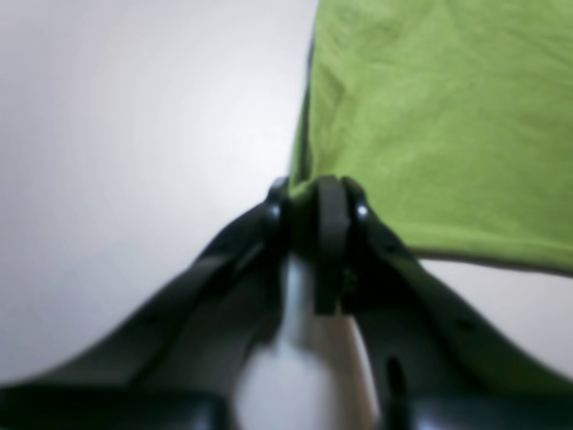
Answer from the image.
the point at (x=18, y=143) distance to camera:
12.8cm
the point at (x=210, y=168) depth estimate:
13.2cm
closest to lens, the point at (x=144, y=264) or the point at (x=447, y=175):
the point at (x=144, y=264)
farther from lens, the point at (x=523, y=109) or the point at (x=280, y=408):
the point at (x=523, y=109)
Euclidean the point at (x=280, y=408)–the point at (x=556, y=45):
22.6cm
the point at (x=556, y=45) depth estimate:
16.7cm
direct distance the point at (x=144, y=264)–the point at (x=447, y=175):
12.9cm
